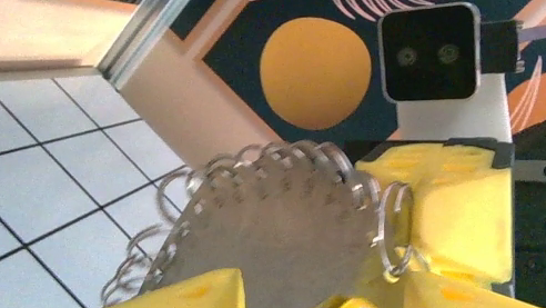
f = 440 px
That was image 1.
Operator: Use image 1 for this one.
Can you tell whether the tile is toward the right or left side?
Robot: left
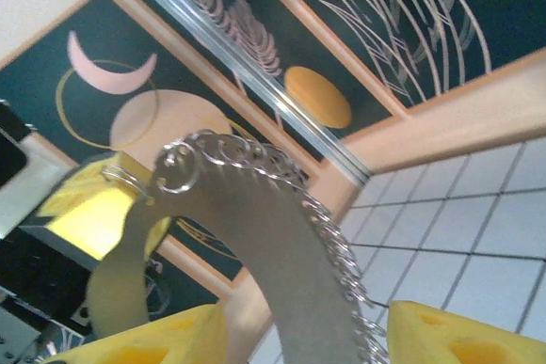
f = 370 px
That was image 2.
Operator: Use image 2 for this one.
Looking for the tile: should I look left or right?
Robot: right
